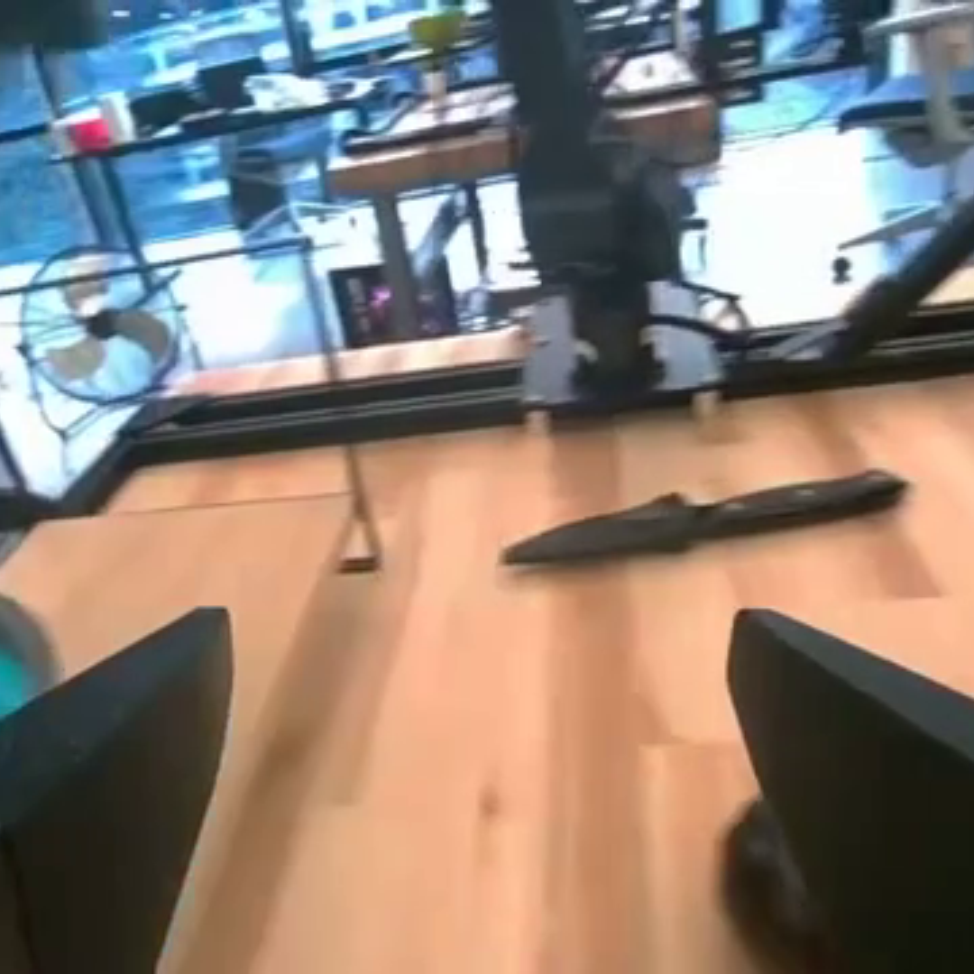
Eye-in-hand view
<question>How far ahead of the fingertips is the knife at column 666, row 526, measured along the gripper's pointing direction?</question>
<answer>Roughly 31.5 centimetres</answer>
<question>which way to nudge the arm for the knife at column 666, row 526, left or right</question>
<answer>Right</answer>
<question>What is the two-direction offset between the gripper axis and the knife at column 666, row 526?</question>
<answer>11.5 centimetres to the right and 11.0 centimetres down</answer>
